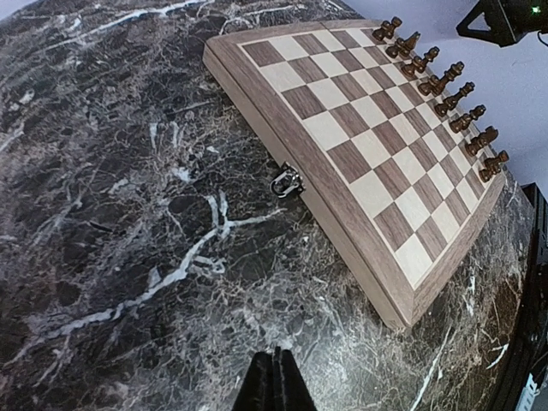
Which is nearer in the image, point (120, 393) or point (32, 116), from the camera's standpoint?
point (120, 393)

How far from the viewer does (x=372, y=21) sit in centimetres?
33.3

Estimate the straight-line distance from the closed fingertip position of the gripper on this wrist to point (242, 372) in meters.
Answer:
0.092

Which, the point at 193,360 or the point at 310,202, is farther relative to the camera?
the point at 310,202

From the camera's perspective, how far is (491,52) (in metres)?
0.333

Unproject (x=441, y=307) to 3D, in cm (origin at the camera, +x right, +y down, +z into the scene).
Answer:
(16.2, 9.4, 22.8)

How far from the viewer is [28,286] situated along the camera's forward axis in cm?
14.2

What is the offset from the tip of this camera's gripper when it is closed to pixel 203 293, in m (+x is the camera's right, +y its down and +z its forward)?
(-0.043, 0.001, 0.086)

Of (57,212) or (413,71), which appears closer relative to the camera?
(57,212)

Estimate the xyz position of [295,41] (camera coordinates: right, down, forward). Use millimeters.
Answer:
(29, -163, 259)

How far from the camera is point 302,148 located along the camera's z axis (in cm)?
21.0

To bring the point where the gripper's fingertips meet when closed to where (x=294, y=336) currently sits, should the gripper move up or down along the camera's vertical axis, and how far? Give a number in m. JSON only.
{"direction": "down", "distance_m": 0.033}

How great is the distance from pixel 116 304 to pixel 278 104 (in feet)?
0.601

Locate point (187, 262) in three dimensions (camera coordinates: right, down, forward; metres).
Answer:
(-0.051, 0.036, 0.182)

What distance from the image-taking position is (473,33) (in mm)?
291

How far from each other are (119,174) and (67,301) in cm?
9.4

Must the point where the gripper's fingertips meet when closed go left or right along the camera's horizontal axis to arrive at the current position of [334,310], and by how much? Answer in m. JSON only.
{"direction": "right", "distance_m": 0.046}

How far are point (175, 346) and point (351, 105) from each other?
0.770 feet

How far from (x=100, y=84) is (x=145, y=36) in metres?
0.075

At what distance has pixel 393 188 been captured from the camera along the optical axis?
22.3cm

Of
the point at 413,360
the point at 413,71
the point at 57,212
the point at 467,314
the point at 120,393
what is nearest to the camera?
the point at 120,393

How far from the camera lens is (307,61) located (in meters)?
0.251

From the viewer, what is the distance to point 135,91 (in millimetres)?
216

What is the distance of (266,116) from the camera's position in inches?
8.33

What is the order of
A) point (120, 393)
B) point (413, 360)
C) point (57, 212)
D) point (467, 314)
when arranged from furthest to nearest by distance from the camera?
point (467, 314) → point (413, 360) → point (57, 212) → point (120, 393)

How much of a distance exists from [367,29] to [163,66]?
0.260 meters

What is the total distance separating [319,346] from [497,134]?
306 mm
